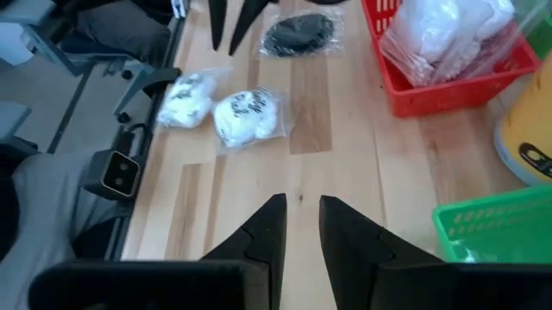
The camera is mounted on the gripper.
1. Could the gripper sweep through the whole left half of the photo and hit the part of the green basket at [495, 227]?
No.
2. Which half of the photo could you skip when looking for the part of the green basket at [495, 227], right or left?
Left.
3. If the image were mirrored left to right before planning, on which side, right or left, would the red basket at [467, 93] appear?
Left.
